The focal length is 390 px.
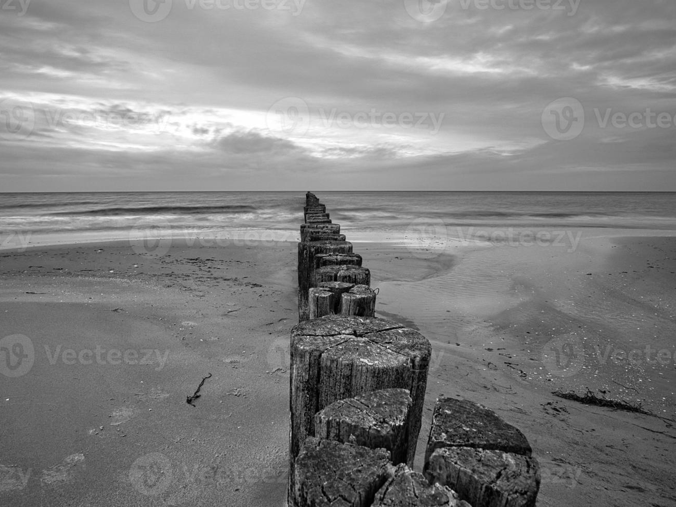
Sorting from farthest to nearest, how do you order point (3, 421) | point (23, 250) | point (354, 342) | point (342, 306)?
point (23, 250) > point (3, 421) > point (342, 306) > point (354, 342)

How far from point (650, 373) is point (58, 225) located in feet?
82.8

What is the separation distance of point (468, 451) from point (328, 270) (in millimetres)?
1958

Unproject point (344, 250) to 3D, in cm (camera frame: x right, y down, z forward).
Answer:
(6, -3, 396)

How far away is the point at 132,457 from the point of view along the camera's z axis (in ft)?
8.88

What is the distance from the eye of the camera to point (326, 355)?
1.65 metres

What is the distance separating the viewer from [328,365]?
5.37 ft

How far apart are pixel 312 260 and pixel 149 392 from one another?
1992 millimetres

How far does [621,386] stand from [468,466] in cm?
437

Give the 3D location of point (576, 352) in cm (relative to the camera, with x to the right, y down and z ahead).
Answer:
(306, 127, 509)

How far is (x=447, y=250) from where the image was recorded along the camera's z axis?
1292cm

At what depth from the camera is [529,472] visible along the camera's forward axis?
100cm

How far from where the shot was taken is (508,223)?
26308 millimetres

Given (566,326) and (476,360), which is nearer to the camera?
(476,360)

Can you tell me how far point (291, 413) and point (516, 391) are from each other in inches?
123

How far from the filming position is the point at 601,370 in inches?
182

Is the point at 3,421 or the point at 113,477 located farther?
the point at 3,421

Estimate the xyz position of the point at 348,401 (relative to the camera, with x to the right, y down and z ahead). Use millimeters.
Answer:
(34, 480, 1260)

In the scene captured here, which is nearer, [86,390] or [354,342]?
[354,342]

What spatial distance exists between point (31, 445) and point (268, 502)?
5.98 ft

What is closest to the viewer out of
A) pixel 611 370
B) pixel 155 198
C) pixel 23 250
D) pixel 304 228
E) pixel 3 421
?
pixel 3 421

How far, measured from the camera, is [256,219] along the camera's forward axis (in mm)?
27843

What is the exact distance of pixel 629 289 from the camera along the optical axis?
314 inches
